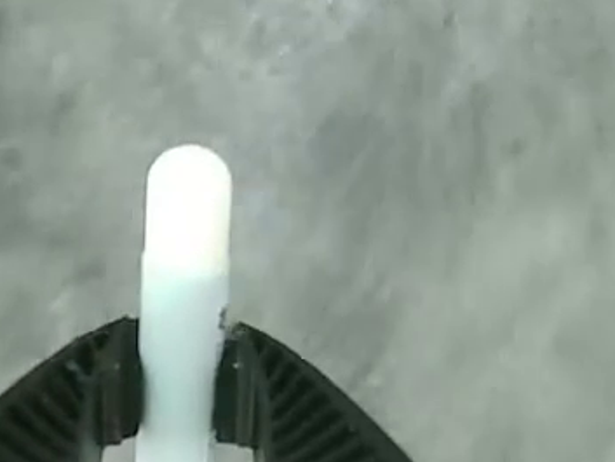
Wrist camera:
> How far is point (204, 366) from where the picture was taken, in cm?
Close to 12.7 centimeters.
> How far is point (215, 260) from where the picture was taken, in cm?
Close to 12.4 centimeters.
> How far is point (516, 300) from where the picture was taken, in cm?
Close to 18.9 centimeters.
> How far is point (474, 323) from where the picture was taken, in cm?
Close to 19.0 centimeters.
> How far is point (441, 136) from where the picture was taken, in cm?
Close to 17.1 centimeters.
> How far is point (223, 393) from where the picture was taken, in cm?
Close to 12.7 centimeters.
